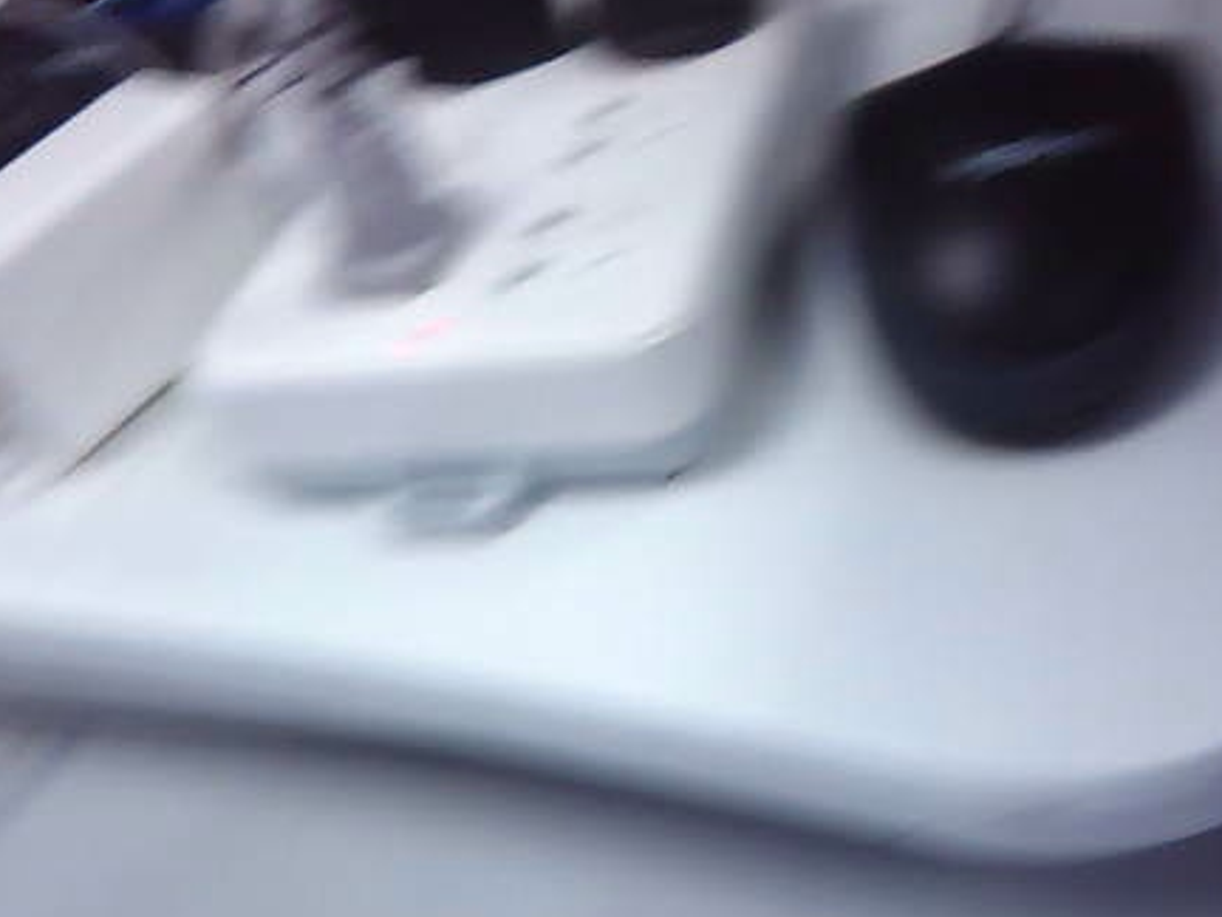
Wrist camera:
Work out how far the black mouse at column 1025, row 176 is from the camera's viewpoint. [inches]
~7.6 inches
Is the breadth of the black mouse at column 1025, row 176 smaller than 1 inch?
no
